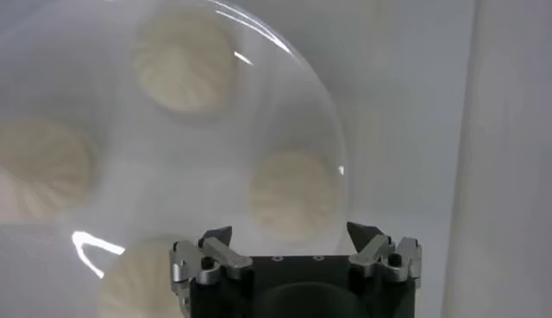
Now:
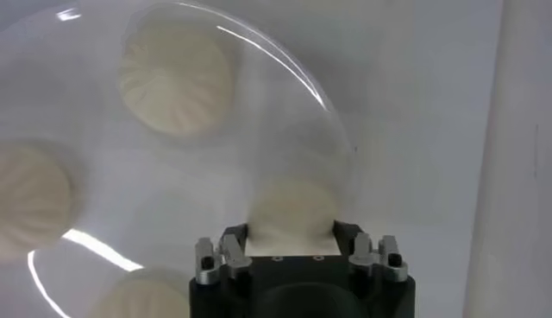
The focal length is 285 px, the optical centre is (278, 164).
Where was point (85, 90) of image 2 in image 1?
[102, 68]
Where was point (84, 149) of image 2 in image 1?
[101, 122]
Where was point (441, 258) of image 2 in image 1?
[423, 225]
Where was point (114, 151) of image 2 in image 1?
[128, 124]
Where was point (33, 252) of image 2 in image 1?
[55, 215]
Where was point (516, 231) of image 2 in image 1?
[489, 200]
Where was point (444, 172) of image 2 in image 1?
[424, 146]
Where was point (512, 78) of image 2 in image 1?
[483, 62]
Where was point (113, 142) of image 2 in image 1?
[127, 115]
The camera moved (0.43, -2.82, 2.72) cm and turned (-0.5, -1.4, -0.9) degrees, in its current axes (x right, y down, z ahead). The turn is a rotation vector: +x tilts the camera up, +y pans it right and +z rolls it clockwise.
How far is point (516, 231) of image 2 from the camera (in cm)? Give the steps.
Match in image 1: (489, 200)
Lens distortion: small
With the camera's turn undone = (489, 200) rotated by (0.5, 1.4, 0.9) degrees = (499, 202)
Disparity in y = 202 - 231 = -29 px
Pixels from centre = 202 - 164 = 38 px
Depth = (focal length · move down - pixels from centre · move ahead) / disparity = (285 · (-2.82) - 38 · 2.72) / (-29) = (-803.7 - 103.36) / (-29) = -907.06 / (-29) = 31.3 cm
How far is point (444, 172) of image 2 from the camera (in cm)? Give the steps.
Match in image 1: (424, 146)
Lens distortion: small
With the camera's turn undone = (424, 146) rotated by (0.5, 1.4, 0.9) degrees = (433, 146)
Disparity in y = 146 - 172 = -26 px
Pixels from centre = 146 - 164 = -18 px
Depth = (focal length · move down - pixels from centre · move ahead) / disparity = (285 · (-2.82) - (-18) · 2.72) / (-26) = (-803.7 - (-48.96)) / (-26) = -754.74 / (-26) = 29.0 cm
